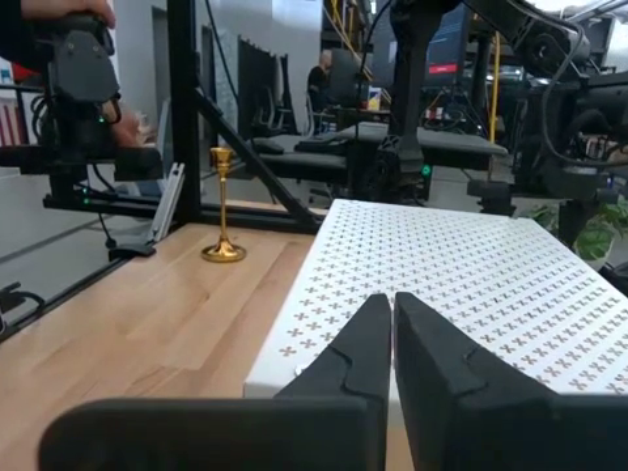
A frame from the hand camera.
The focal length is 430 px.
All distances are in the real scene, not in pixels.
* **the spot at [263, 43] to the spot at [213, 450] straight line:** 532 cm.
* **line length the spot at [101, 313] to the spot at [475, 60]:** 128 cm.
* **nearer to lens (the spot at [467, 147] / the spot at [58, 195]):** The spot at [58, 195].
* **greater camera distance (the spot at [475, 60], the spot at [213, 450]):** The spot at [475, 60].
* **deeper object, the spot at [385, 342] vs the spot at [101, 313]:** The spot at [101, 313].
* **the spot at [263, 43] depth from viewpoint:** 485 cm.
